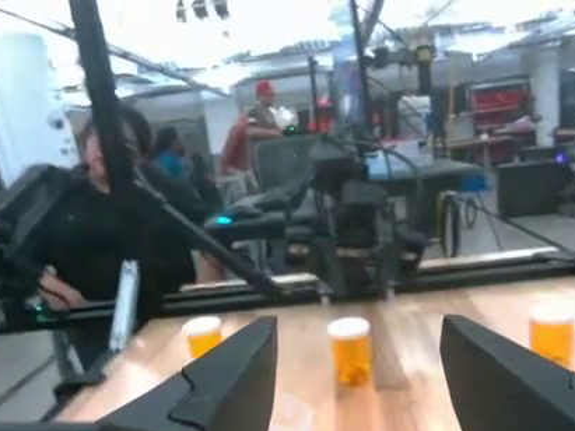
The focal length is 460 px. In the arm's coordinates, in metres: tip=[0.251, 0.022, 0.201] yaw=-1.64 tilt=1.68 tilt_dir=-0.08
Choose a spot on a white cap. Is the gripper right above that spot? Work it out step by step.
White cap: at (349, 328)
Going straight down, the gripper lands: below the image
Error right in the image ≈ 0.012 m
Error up in the image ≈ 0.366 m
Image right, in the arm's axes = (cos(yaw), sin(yaw)) = (cos(-1.64), sin(-1.64)) = (-0.069, -0.998)
Image up, in the arm's axes = (-sin(yaw), cos(yaw)) = (0.998, -0.069)
Move = error right × image right + error up × image up = 0.012 × (-0.069, -0.998) + 0.366 × (0.998, -0.069) = (0.364, -0.037) m
New position = tip + move = (0.251, 0.022) + (0.364, -0.037) = (0.615, -0.015) m
Distance to move = √(0.364² + (-0.037)²) = 0.366 m
Lined up (within 0.02 m)? 0.366 ≥ 0.02, so no
